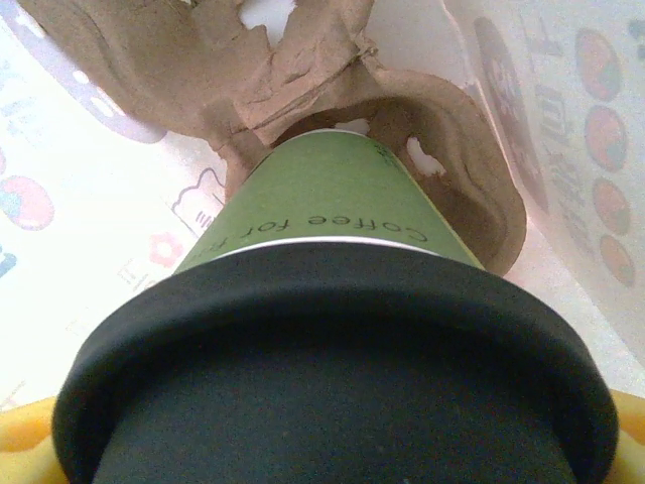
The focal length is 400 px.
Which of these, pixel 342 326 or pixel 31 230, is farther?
pixel 31 230

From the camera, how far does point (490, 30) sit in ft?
0.518

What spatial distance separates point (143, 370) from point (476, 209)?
15.5 centimetres

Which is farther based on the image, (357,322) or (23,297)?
(23,297)

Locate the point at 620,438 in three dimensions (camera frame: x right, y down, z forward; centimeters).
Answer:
(4.6, 3.0, 6.1)

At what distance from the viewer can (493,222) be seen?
17.9 cm

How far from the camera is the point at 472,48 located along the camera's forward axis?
0.171m

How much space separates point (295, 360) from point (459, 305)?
24 mm

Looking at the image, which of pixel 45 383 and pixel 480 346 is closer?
pixel 480 346

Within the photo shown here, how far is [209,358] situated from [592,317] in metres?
0.244

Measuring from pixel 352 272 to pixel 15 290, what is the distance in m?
0.258

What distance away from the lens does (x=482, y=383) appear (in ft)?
0.188

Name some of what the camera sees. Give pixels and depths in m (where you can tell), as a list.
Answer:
- takeout coffee [333, 303]: 0.055 m
- brown pulp carrier [474, 171]

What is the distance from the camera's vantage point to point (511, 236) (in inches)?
7.12

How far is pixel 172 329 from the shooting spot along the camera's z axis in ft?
0.183

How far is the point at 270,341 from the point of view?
0.060 m

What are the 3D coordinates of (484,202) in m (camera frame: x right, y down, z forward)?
(0.071, -0.019, 0.174)

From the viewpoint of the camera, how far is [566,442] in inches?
2.39
